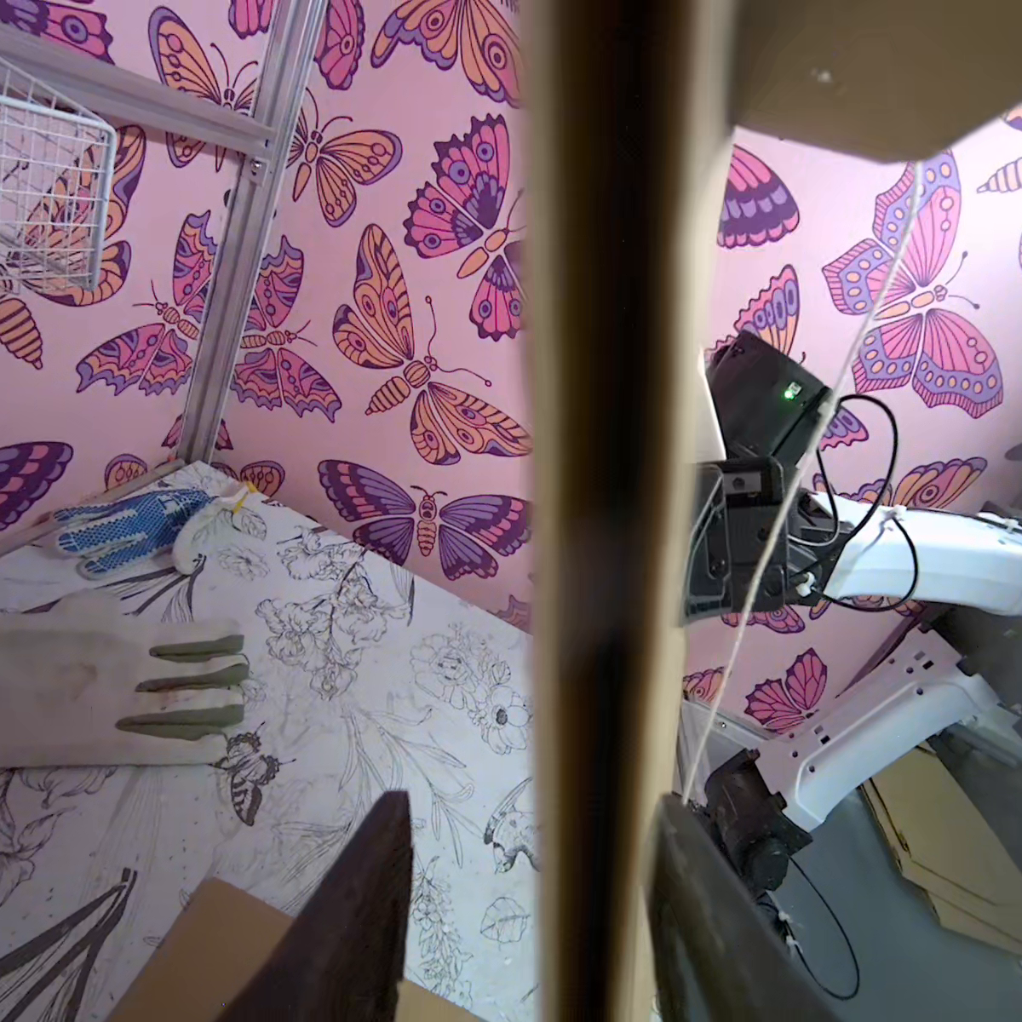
**If the photo were rotated a quarter turn counterclockwise, would the white glove at (75, 686) end up nearer the bottom or top?**
bottom

**For the blue glove at (120, 534) to come late in a sideways sweep across the picture, which side should the sweep start on, right or left?**
right

